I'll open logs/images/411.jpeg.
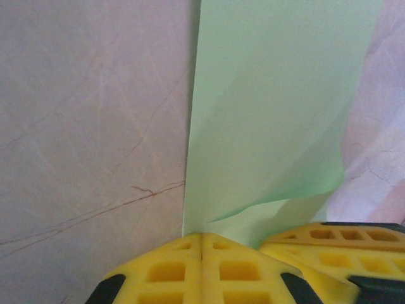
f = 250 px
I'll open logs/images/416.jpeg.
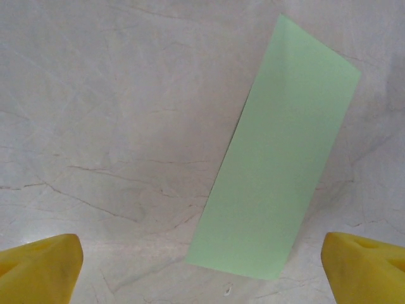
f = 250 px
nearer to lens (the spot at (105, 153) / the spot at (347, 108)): the spot at (105, 153)
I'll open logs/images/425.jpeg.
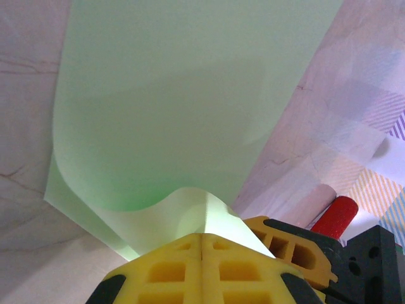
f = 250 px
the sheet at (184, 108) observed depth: 8.1 cm
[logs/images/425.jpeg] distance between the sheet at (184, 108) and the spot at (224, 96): 1.9 cm
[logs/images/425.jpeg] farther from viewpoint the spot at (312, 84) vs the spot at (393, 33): the spot at (393, 33)
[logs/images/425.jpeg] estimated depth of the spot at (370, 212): 55.5 cm
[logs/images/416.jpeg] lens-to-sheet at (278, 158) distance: 20.4 cm
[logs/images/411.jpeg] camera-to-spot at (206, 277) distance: 6.2 cm
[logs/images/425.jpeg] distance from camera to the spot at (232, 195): 13.9 cm
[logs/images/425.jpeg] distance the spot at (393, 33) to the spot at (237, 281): 23.0 cm
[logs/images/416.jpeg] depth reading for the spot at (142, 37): 14.7 cm
